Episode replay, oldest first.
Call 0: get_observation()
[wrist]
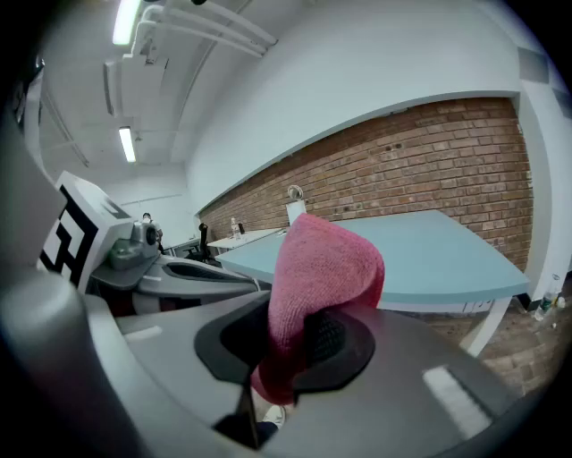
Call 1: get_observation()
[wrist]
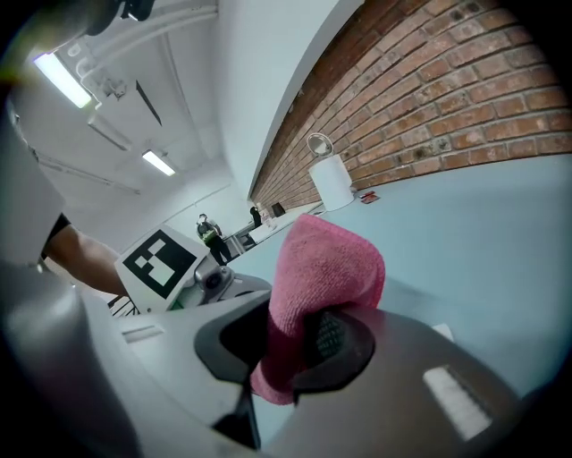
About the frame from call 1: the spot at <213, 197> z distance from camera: 355 cm
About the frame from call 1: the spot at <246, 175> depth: 229 cm
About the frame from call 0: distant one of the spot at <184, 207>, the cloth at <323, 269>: the spot at <184, 207>
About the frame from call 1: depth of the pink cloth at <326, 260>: 9 cm
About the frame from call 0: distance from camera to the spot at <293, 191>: 109 cm
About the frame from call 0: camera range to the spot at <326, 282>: 8 cm
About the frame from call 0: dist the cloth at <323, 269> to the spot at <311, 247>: 2 cm
